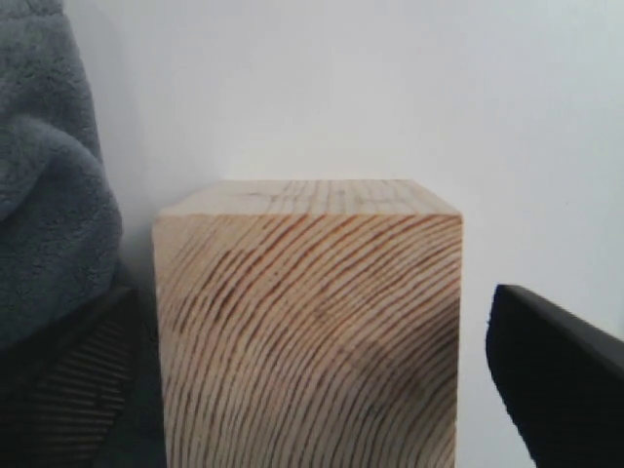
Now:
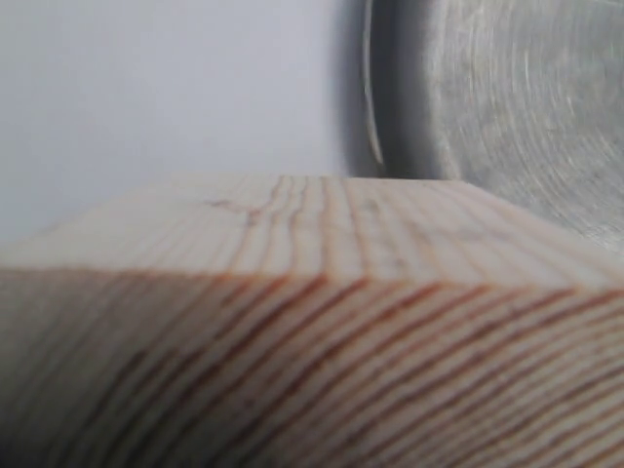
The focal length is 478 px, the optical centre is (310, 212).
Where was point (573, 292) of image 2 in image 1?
moved
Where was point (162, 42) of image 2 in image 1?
[533, 169]
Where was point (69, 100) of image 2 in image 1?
[433, 183]
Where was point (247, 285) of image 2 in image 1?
moved
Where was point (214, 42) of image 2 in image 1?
[576, 185]
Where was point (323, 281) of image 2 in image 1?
moved
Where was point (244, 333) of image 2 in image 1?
moved
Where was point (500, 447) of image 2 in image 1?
on the gripper
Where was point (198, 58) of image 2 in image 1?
[556, 191]
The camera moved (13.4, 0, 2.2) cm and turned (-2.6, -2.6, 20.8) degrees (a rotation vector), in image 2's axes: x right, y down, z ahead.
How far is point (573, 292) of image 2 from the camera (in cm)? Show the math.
In image 1: it moved, so can't triangulate
Estimated depth ≈ 5.2 cm
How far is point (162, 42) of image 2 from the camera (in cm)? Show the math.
In image 1: (533, 169)
Lens distortion: small
With the camera's turn undone = (533, 169) rotated by (2.6, 2.6, -20.8) degrees = (527, 63)
Shift in x = 527 - 162 = 365 px
Pixels from centre = 527 - 310 = 217 px
Depth = (focal length · move right - pixels from centre · move ahead) / shift = (478 · 13.4 - 217 · 2.2) / 365 = (6405.2 - 477.4) / 365 = 5927.8 / 365 = 16.2 cm
